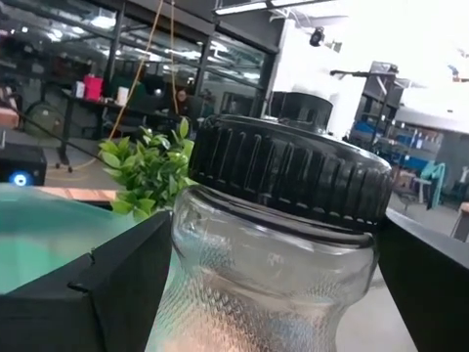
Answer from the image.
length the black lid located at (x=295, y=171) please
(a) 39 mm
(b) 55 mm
b

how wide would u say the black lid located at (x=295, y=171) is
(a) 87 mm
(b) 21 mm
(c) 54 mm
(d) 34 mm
b

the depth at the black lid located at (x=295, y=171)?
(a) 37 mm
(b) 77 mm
b

